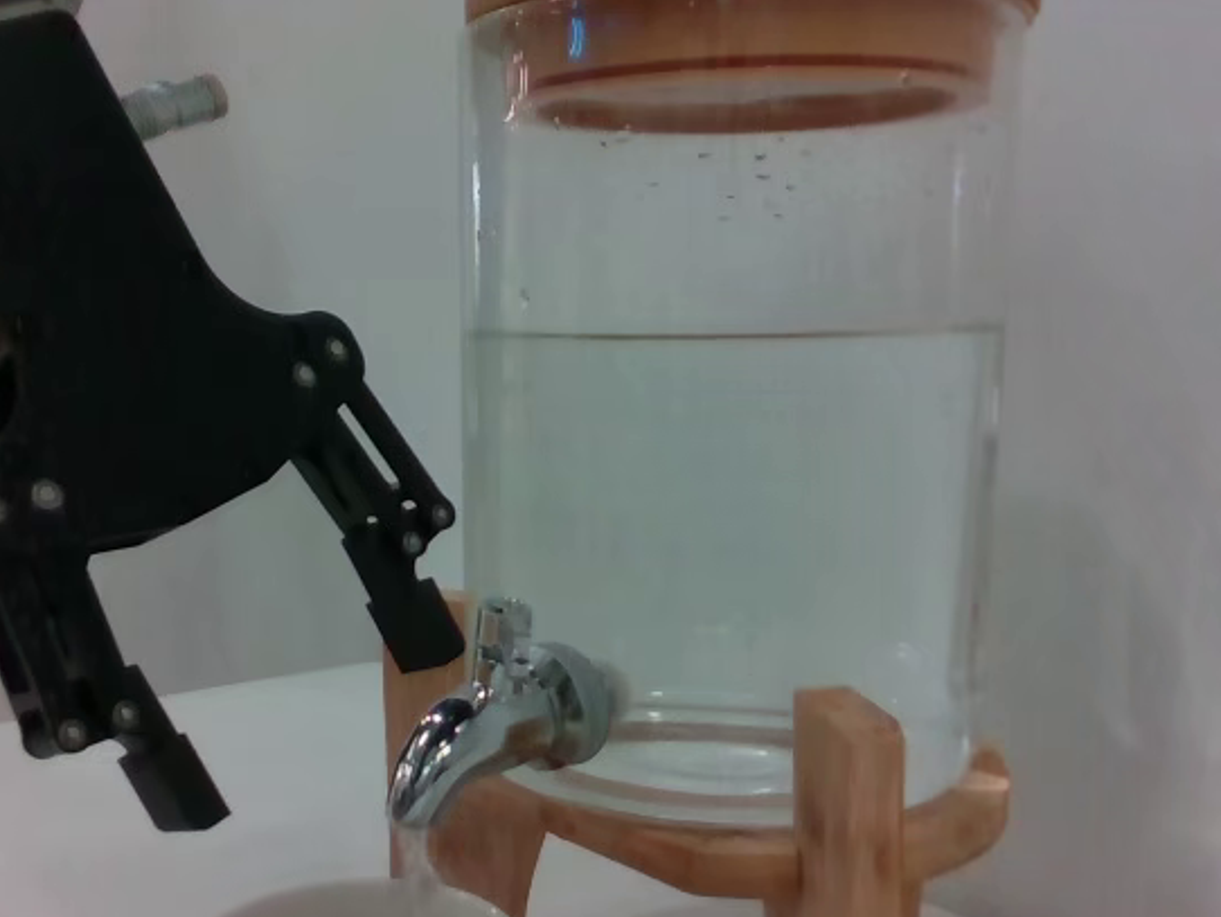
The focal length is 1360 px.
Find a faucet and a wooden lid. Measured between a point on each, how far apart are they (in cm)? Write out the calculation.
Faucet: pixel (537, 706), depth ≈ 36.7 cm
Wooden lid: pixel (602, 59), depth ≈ 34.5 cm
Difference across the image ≈ 16.6 cm
Depth difference = 36.7 - 34.5 = 2.2 cm
Total distance = √(difference across the image² + depth difference²) = √(16.6² + 2.2²) = 16.7 cm
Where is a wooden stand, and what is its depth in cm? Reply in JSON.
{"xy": [839, 879], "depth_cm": 33.4}
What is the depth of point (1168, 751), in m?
0.484
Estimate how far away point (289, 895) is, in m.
0.372
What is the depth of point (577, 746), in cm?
37.7
